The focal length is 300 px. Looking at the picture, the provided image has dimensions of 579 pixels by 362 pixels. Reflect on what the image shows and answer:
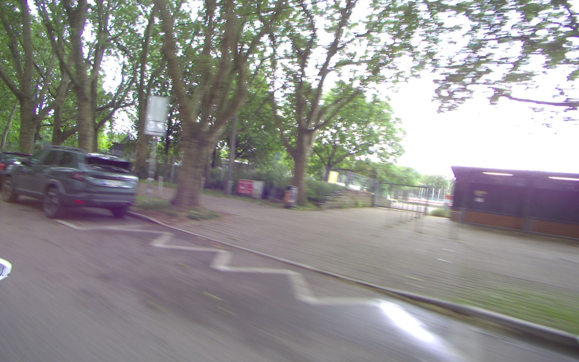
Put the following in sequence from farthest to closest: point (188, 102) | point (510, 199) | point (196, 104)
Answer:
point (510, 199)
point (196, 104)
point (188, 102)

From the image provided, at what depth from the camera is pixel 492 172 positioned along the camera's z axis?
17075 millimetres

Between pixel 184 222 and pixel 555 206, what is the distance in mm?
19608

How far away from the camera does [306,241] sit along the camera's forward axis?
777 cm

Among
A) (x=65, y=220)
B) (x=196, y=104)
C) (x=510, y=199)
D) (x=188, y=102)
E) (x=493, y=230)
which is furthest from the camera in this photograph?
(x=510, y=199)

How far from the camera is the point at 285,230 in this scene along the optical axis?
8911mm

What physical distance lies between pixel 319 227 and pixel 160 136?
596 cm

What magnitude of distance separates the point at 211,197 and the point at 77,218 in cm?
840

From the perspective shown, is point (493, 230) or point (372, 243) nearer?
point (372, 243)

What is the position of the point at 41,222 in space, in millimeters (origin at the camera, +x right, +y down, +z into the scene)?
(-5556, 711, 6619)

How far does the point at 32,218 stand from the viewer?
6779mm

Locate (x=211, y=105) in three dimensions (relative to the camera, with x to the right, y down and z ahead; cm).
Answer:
(-242, -244, 902)

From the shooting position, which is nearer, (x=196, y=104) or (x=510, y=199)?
(x=196, y=104)

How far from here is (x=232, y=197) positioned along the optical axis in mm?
17233

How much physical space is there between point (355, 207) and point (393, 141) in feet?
31.4

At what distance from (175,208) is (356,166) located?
24269 millimetres

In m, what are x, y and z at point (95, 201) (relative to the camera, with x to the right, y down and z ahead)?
(-4.53, 0.28, 6.92)

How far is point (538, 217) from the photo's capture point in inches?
667

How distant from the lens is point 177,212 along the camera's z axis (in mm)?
9004

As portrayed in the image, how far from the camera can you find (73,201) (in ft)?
22.0

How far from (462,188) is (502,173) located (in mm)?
2581

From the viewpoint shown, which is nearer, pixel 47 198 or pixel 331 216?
pixel 47 198

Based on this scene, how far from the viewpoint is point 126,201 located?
756cm
